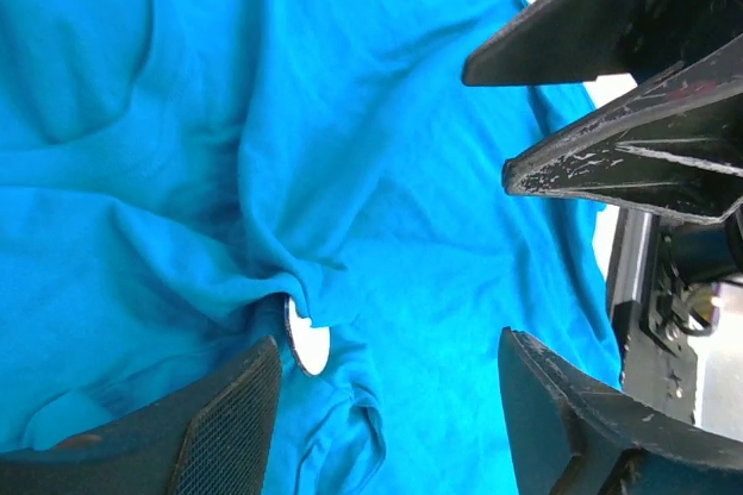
Input: Which way is the brooch at (x=307, y=345) from the fingertips, left or right, and how far?
Output: Left: 3.6 cm.
Input: How far forward along the gripper's axis does the brooch at (x=307, y=345) sit relative to the gripper's fingertips?
Output: 3.2 cm.
